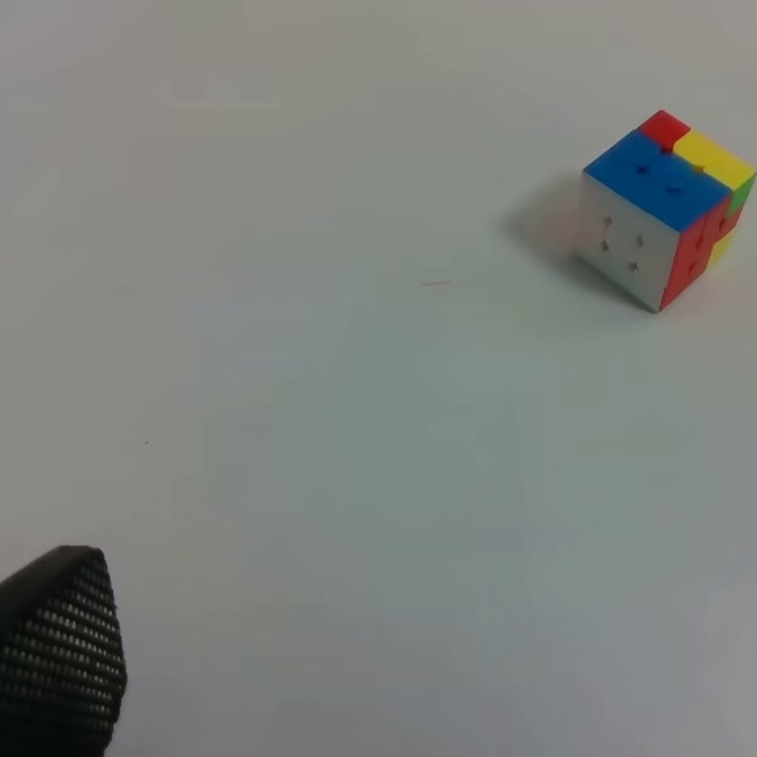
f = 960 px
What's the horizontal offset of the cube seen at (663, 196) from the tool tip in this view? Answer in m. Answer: 0.078m to the right.
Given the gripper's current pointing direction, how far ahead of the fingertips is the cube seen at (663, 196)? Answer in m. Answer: 0.311m.
